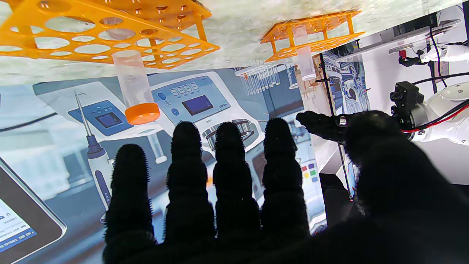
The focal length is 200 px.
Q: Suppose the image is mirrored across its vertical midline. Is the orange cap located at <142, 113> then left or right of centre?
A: Right.
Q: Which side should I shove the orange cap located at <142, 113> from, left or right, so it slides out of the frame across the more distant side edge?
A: Left.
